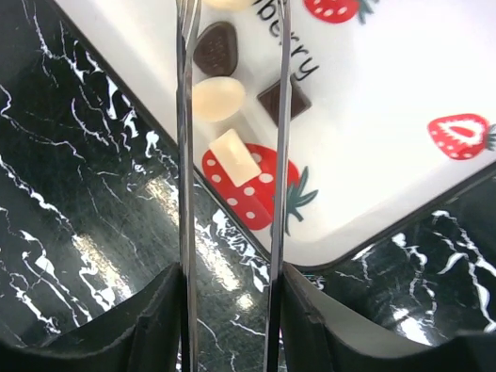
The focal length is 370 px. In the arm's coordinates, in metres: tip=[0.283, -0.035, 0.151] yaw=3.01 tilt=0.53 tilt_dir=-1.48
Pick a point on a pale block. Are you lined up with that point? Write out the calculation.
Pale block: pixel (235, 154)
Where the gripper would land: (254, 187)
Offset right in the image ≈ -0.013 m
Offset up in the image ≈ 0.027 m
Image right, in the arm's axes = (cos(yaw), sin(yaw)) = (cos(3.01), sin(3.01)) = (-0.991, 0.131)
Image up, in the arm's axes = (-sin(yaw), cos(yaw)) = (-0.131, -0.991)
Move = offset right · image right + offset up · image up = -0.013 · (-0.991, 0.131) + 0.027 · (-0.131, -0.991) = (0.009, -0.028) m
Target = tip + move = (0.283, -0.035) + (0.009, -0.028) = (0.292, -0.063) m
Distance to move = √(0.009² + (-0.028)²) = 0.029 m
Lined up (within 0.02 m)? 0.029 ≥ 0.02, so no
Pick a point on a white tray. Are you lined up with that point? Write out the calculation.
White tray: pixel (419, 49)
Where the gripper would land: (254, 187)
Offset right in the image ≈ 0.102 m
Offset up in the image ≈ 0.091 m
Image right, in the arm's axes = (cos(yaw), sin(yaw)) = (cos(3.01), sin(3.01)) = (-0.991, 0.131)
Image up, in the arm's axes = (-sin(yaw), cos(yaw)) = (-0.131, -0.991)
Move = offset right · image right + offset up · image up = 0.102 · (-0.991, 0.131) + 0.091 · (-0.131, -0.991) = (-0.113, -0.077) m
Target = tip + move = (0.283, -0.035) + (-0.113, -0.077) = (0.170, -0.112) m
Distance to move = √((-0.113)² + (-0.077)²) = 0.137 m
Lined up (within 0.02 m)? 0.137 ≥ 0.02, so no
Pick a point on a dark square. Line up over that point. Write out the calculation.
Dark square: pixel (299, 101)
Where the gripper would land: (254, 187)
Offset right in the image ≈ 0.029 m
Offset up in the image ≈ 0.060 m
Image right, in the arm's axes = (cos(yaw), sin(yaw)) = (cos(3.01), sin(3.01)) = (-0.991, 0.131)
Image up, in the arm's axes = (-sin(yaw), cos(yaw)) = (-0.131, -0.991)
Move = offset right · image right + offset up · image up = 0.029 · (-0.991, 0.131) + 0.060 · (-0.131, -0.991) = (-0.037, -0.056) m
Target = tip + move = (0.283, -0.035) + (-0.037, -0.056) = (0.246, -0.091) m
Distance to move = √((-0.037)² + (-0.056)²) = 0.067 m
Lined up already (within 0.02 m)? 0.067 ≥ 0.02, so no
